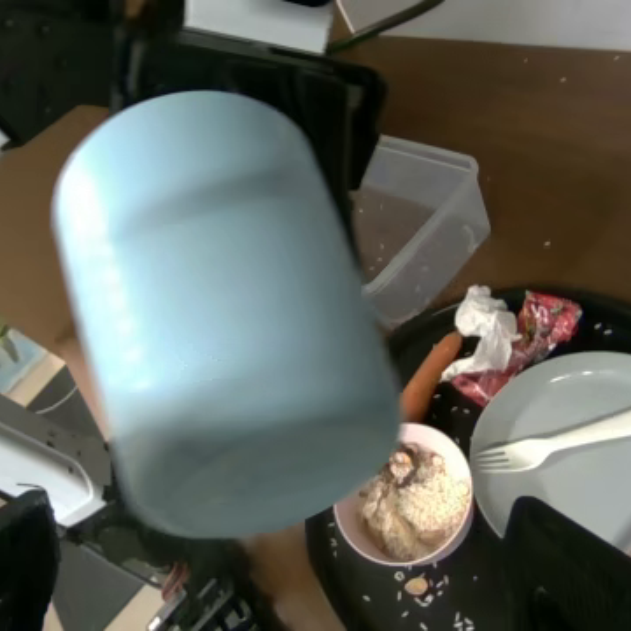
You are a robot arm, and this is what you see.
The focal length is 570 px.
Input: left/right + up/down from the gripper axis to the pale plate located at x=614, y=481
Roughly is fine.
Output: right: 26 centimetres / down: 22 centimetres
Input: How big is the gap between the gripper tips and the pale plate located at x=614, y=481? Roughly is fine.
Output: 44 centimetres
